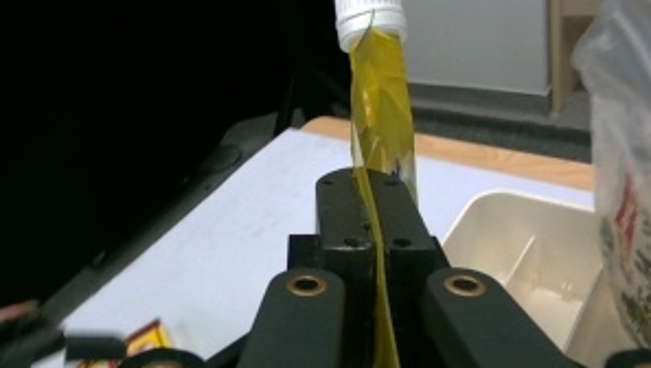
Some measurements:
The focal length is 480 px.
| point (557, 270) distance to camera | 35.8 centimetres |
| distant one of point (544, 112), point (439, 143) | point (544, 112) |
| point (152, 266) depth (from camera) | 54.7 centimetres |
